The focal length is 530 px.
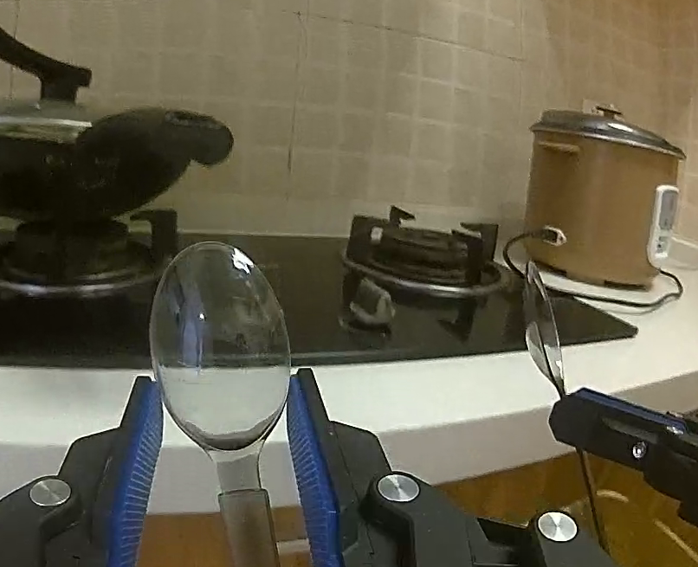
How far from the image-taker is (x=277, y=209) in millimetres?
859

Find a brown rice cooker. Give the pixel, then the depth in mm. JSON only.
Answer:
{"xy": [596, 206], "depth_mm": 733}

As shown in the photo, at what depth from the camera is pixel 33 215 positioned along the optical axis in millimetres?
414

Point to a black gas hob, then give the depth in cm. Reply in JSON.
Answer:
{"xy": [72, 318], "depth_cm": 37.9}

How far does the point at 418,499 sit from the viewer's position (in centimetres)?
7.9

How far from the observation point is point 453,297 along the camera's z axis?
57.3 centimetres

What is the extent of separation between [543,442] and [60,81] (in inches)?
21.26

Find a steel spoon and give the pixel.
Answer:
[221,353]

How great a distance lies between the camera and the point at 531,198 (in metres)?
0.84

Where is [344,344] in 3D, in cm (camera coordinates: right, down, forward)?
(-0.3, 4.6, 40.4)

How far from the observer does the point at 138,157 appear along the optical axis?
40.5 cm

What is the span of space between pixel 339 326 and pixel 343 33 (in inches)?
22.94

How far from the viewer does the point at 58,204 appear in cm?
40.2

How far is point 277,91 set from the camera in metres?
0.80

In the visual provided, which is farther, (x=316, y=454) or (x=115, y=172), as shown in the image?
(x=115, y=172)

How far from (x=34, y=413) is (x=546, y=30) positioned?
1.11 m

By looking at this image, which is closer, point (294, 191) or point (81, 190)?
point (81, 190)

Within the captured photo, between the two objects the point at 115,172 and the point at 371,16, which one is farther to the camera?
the point at 371,16

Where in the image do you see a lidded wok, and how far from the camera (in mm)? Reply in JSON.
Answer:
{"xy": [54, 158], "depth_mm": 353}

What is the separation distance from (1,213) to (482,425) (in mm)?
441

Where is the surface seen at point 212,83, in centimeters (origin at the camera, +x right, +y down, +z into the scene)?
(-20.1, -30.9, 76.0)
